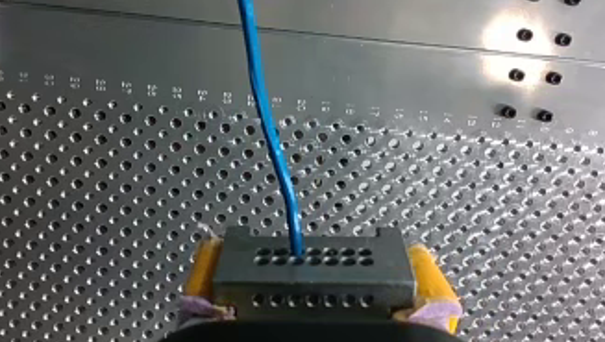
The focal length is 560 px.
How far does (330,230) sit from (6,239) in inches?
11.01

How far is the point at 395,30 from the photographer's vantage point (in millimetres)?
432

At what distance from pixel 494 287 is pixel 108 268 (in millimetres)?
344

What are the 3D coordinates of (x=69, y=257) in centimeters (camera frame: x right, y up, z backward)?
(-20.5, -7.7, -49.3)

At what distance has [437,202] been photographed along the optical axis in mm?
474

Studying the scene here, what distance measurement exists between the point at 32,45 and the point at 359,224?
0.299m

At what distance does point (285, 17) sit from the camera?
429mm

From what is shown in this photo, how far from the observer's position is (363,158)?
462 millimetres

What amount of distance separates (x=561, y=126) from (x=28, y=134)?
0.435m

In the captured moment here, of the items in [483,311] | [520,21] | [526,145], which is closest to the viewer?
[520,21]

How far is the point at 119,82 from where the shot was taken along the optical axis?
1.458 feet

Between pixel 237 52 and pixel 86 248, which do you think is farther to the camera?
pixel 86 248

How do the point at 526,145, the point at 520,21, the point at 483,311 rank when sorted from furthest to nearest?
the point at 483,311 → the point at 526,145 → the point at 520,21

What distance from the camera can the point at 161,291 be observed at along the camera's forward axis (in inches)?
19.66

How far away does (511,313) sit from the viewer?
50.6 centimetres

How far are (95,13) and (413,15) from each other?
0.243 meters

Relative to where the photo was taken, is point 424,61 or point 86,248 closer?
point 424,61

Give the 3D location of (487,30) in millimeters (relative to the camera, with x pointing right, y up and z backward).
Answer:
(143, 109, -431)

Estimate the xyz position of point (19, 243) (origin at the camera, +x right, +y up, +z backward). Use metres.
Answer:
(-0.245, -0.062, -0.485)

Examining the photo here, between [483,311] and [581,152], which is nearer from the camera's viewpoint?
[581,152]

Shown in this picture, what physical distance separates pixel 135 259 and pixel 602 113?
0.410m

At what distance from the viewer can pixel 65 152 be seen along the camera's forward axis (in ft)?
1.513

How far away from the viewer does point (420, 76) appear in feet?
1.451
